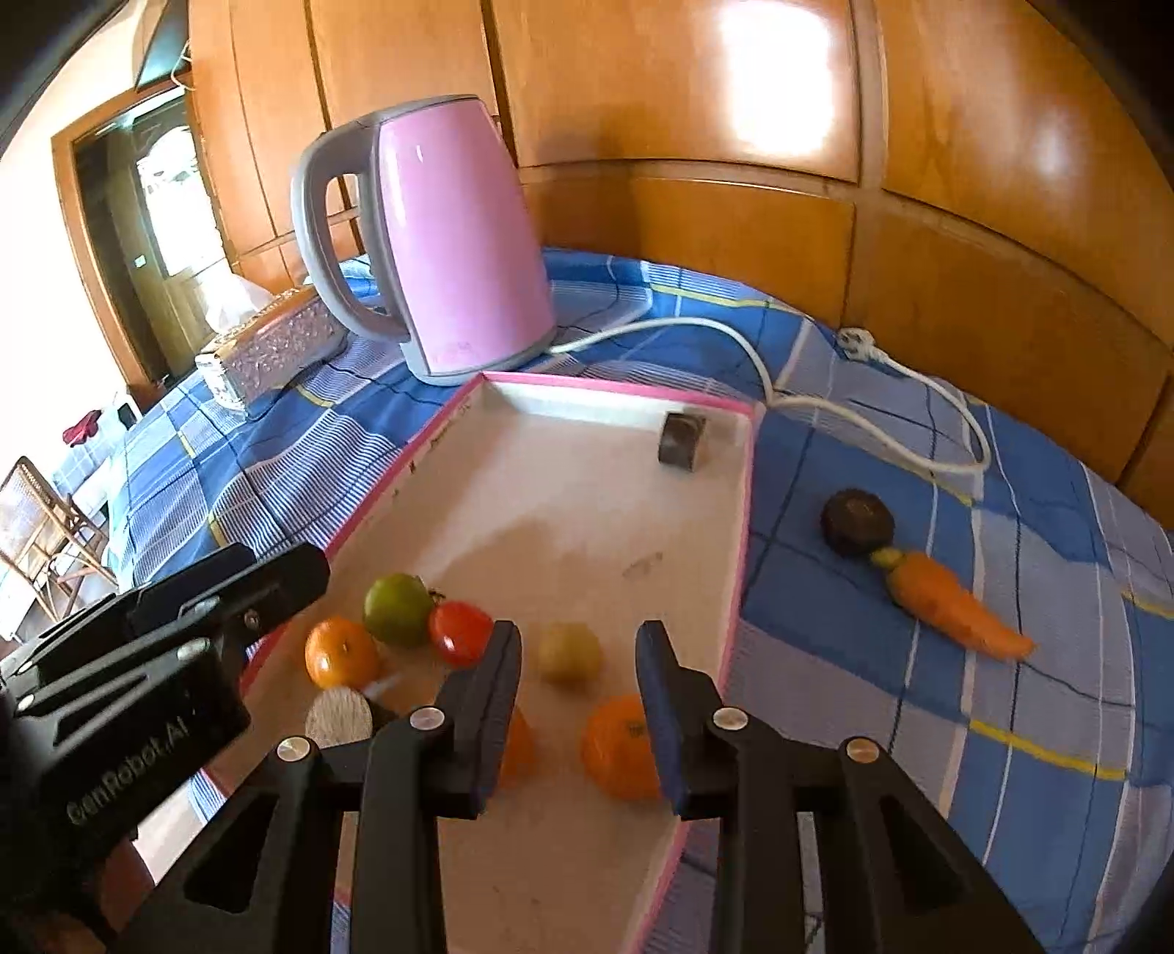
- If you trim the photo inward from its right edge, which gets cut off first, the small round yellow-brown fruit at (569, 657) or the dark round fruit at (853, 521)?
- The dark round fruit.
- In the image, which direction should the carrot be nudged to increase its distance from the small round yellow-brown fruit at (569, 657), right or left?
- Right.
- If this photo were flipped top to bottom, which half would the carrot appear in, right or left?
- Right.
